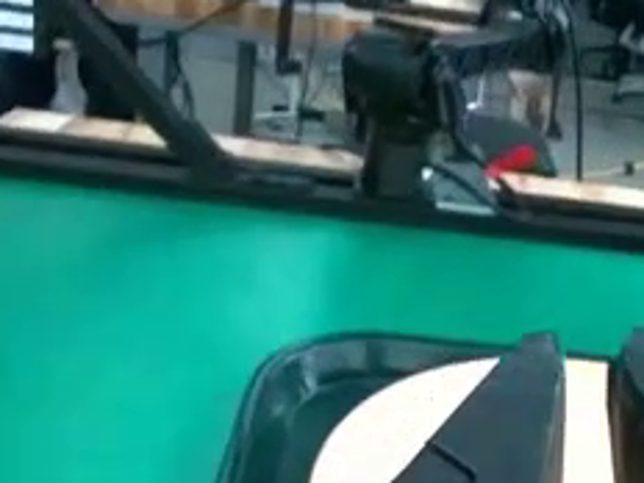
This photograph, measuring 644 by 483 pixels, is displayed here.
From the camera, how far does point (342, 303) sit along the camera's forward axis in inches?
22.75

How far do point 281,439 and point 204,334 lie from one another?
0.112m

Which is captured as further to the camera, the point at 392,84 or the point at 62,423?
the point at 392,84

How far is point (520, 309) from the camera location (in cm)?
59.1

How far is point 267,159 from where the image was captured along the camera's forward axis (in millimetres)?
766

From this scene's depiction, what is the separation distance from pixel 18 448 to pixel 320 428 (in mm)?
131

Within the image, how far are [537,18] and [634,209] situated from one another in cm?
20.6

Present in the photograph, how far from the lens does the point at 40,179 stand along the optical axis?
2.424 feet

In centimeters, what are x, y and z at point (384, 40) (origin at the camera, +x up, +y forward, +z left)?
(15.2, 68.4, -4.9)

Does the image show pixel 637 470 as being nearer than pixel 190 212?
Yes

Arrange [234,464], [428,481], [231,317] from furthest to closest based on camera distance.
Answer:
1. [231,317]
2. [234,464]
3. [428,481]

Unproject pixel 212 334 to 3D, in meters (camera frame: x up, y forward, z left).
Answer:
(-0.052, 0.534, 0.059)

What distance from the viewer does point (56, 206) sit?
27.25 inches

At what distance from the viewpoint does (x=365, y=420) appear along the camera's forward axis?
0.401 meters

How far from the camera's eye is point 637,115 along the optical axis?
141.35 inches

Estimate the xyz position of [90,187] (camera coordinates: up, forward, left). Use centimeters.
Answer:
(4.1, 73.4, 17.0)

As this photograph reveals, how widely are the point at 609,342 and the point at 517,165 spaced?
0.867ft

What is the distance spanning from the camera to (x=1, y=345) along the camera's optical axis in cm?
50.8

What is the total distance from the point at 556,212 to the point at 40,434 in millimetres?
448

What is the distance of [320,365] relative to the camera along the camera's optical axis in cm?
48.7

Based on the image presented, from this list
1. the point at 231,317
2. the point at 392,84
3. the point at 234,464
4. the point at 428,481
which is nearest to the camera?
the point at 428,481

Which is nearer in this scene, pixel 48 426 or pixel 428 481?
pixel 428 481

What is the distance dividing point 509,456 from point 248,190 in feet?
2.155
